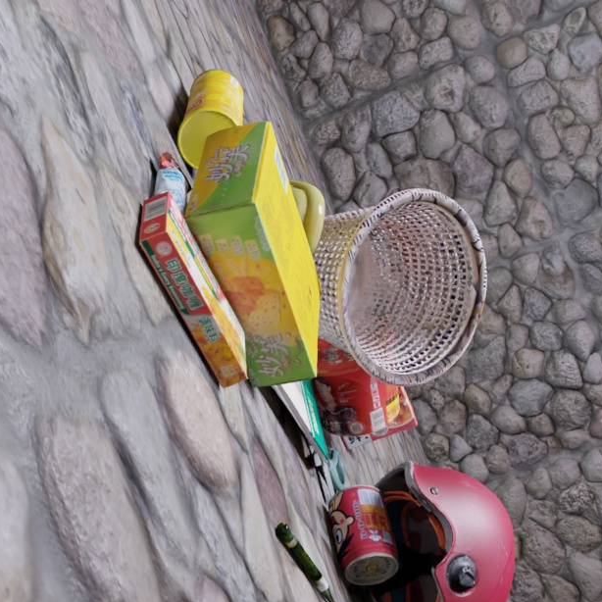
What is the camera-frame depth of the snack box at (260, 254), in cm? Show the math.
Opposite edges: (216, 131), (297, 381)
True size parallel to the image plane ≈ 25.6 cm
Size in the image = √((297 - 216)² + (381 - 131)²) = 263 px
Focal length ≈ 900 px
Distance from the camera = focal length · true size / size in the image = 900 · 25.6 / 263 = 87.6 cm
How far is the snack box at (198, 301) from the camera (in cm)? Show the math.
Opposite edges: (145, 199), (240, 381)
True size parallel to the image plane ≈ 17.3 cm
Size in the image = √((240 - 145)² + (381 - 199)²) = 205 px
Distance from the camera = focal length · true size / size in the image = 900 · 17.3 / 205 = 76.0 cm
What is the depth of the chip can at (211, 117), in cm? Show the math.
Opposite edges: (225, 71), (197, 168)
True size parallel to the image plane ≈ 11.9 cm
Size in the image = √((225 - 197)² + (168 - 71)²) = 101 px
Distance from the camera = focal length · true size / size in the image = 900 · 11.9 / 101 = 106.0 cm
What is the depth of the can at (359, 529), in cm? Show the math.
Opposite edges: (348, 487), (375, 585)
True size parallel to the image plane ≈ 11.3 cm
Size in the image = √((375 - 348)² + (585 - 487)²) = 102 px
Distance from the camera = focal length · true size / size in the image = 900 · 11.3 / 102 = 99.7 cm
